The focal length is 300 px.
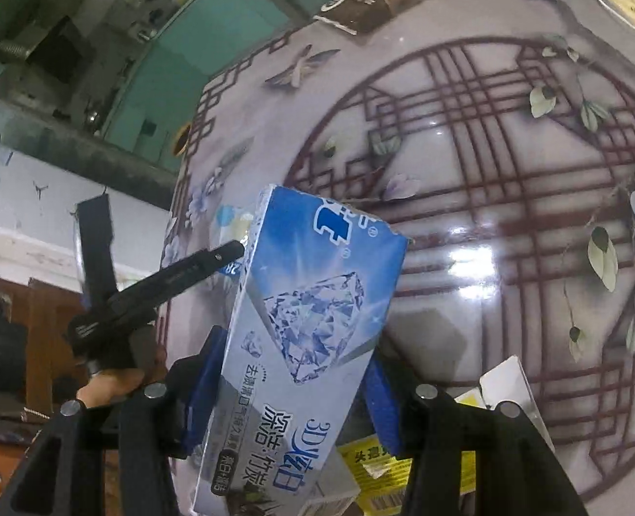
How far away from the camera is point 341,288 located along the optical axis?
0.10 meters

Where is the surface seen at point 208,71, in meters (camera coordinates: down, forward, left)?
(-1.761, 2.264, 0.980)

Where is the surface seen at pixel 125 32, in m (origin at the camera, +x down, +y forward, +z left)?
(-2.312, 1.881, 1.857)

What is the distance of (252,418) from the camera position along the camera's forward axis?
97mm

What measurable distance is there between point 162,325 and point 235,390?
350 millimetres

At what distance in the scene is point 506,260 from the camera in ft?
0.57

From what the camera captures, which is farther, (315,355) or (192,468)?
(192,468)

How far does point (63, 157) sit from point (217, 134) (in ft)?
5.05

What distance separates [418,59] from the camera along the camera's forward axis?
252mm

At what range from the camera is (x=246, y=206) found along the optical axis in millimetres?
337

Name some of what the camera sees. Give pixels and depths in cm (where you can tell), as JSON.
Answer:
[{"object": "brown box", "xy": [362, 1]}, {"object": "blue toothpaste box", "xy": [304, 335], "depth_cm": 10.1}, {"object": "white card", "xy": [507, 385], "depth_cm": 14.7}, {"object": "yellow-labelled package", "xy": [406, 472]}]

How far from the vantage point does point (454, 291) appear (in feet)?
0.63

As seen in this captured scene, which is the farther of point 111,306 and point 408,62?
point 408,62

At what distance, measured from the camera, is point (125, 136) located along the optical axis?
5.058 ft

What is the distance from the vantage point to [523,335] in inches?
6.11

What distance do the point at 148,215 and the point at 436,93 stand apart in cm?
187.4

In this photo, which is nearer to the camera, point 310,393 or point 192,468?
point 310,393

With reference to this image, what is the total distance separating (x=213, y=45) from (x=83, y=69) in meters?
1.20
